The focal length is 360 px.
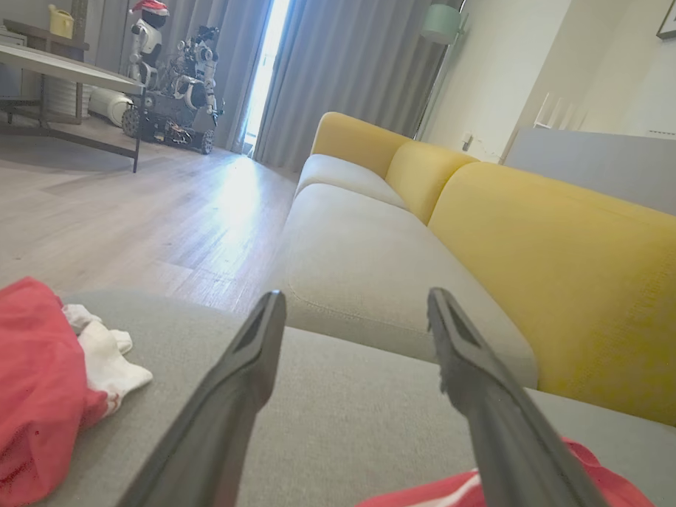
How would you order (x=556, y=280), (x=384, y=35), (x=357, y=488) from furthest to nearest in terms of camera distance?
(x=384, y=35)
(x=556, y=280)
(x=357, y=488)

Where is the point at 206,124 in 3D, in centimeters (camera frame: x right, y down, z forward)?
(-110.6, -108.4, 311.6)

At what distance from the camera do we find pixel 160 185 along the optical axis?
198.3 centimetres

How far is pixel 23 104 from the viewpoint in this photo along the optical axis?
2226mm

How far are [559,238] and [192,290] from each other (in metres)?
1.04

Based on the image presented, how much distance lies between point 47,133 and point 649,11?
2907 mm

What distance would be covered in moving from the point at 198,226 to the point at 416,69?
9.174ft

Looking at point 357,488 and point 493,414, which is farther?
point 357,488

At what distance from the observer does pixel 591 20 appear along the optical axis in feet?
5.32

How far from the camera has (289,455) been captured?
0.28 m

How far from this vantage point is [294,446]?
0.935 ft

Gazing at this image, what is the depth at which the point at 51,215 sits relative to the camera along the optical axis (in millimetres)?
1300

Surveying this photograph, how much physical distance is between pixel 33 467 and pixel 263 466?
0.14m

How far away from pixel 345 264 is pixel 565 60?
1.70m

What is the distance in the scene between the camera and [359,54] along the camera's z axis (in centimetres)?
339.0

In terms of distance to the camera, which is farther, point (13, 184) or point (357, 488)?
point (13, 184)

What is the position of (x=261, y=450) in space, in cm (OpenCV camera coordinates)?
(-5.9, 15.3, 27.4)

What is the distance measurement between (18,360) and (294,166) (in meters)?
3.57

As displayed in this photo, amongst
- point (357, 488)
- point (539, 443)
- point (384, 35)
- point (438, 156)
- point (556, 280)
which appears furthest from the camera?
point (384, 35)

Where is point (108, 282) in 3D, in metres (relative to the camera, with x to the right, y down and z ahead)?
(-0.653, 0.083, 1.042)

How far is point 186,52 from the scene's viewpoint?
3.00 metres

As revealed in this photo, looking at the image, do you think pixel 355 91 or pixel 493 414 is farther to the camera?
pixel 355 91

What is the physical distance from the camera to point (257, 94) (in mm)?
3473
